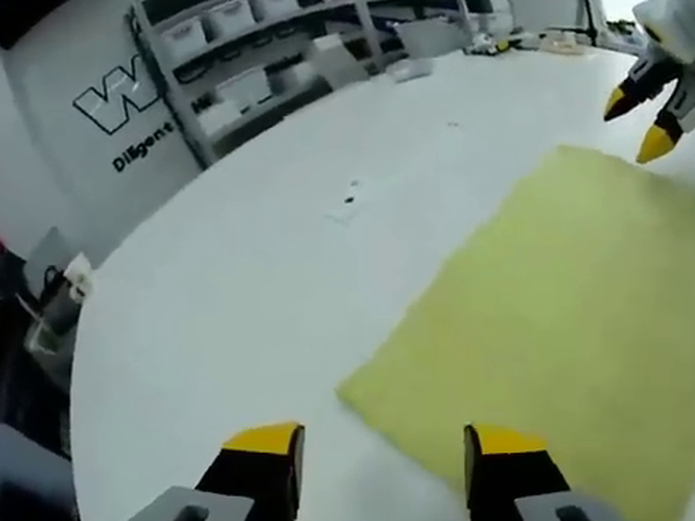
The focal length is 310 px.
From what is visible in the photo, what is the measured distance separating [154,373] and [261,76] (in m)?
2.23

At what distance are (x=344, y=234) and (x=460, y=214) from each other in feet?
0.37

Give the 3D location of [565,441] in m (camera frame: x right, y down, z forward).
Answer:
(0.108, 0.089, 0.106)

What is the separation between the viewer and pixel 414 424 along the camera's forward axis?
0.480ft

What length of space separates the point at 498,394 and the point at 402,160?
1.034 feet

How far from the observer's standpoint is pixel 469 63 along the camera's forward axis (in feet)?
2.73

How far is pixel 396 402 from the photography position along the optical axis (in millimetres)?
159

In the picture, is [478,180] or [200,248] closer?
[478,180]

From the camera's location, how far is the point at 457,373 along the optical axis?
158mm

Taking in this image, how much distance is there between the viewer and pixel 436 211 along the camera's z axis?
11.04 inches

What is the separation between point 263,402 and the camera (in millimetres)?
193

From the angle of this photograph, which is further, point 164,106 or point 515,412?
point 164,106

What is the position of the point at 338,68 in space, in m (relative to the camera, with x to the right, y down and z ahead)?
(-0.088, -1.326, 1.837)

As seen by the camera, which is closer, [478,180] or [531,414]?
[531,414]

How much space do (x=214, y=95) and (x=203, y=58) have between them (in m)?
0.38

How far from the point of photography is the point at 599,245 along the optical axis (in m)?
0.18

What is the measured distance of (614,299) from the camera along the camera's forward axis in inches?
5.77

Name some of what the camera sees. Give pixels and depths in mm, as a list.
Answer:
- white table [267, 276]: 295 mm
- yellow-green cloth [572, 320]: 151 mm
